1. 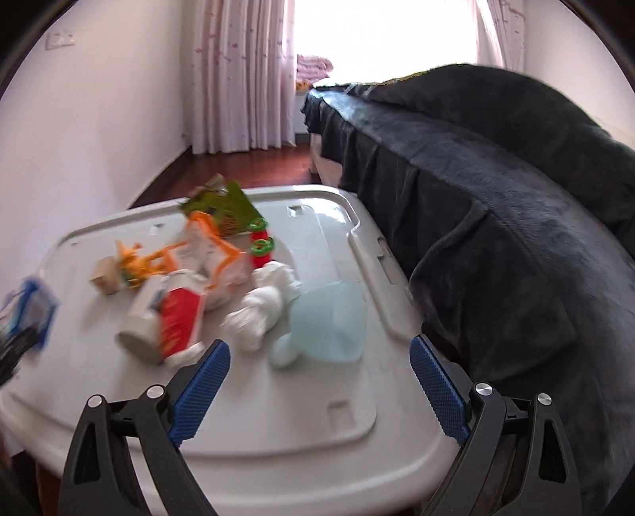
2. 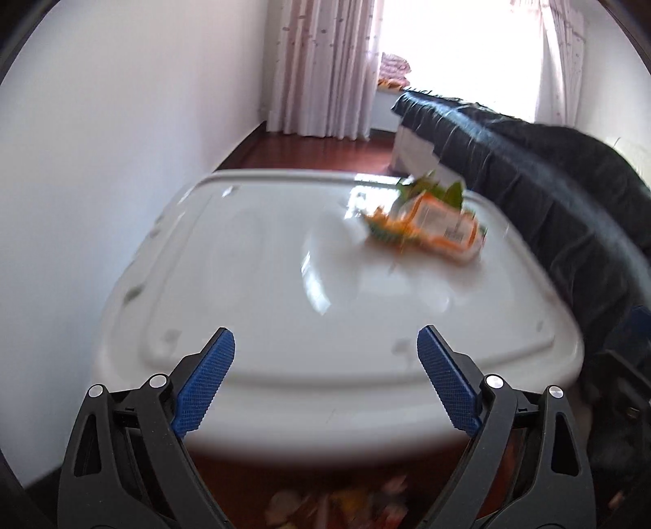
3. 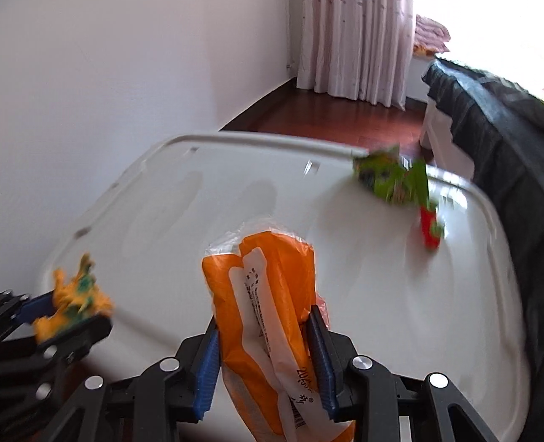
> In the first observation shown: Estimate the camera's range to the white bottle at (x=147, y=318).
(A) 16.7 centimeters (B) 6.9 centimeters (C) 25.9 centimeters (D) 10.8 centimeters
A
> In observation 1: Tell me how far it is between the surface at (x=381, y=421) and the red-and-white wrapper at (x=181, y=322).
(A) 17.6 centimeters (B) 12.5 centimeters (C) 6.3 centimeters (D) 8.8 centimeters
A
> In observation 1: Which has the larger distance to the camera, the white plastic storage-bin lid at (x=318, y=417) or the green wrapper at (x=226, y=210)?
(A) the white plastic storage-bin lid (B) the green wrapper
B
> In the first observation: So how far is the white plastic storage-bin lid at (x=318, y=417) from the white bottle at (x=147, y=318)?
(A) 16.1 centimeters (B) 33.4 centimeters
A
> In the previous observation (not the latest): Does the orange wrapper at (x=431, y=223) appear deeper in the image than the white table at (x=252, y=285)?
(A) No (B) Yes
B
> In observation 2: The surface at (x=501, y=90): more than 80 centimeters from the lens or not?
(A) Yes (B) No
A
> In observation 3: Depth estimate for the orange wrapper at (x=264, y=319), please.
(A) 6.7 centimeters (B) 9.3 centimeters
B
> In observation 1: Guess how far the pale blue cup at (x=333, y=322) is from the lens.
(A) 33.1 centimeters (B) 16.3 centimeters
B
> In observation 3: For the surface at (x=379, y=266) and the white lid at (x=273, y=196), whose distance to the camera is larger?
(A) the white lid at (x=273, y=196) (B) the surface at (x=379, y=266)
A
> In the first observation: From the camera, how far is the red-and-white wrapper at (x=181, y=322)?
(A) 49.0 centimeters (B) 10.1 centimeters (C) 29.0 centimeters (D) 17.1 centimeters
D
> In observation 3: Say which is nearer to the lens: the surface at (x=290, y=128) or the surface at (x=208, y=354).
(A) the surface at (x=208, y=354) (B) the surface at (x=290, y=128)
A
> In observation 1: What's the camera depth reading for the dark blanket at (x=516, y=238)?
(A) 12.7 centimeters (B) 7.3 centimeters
A
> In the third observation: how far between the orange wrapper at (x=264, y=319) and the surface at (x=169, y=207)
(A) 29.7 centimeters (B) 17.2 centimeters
A
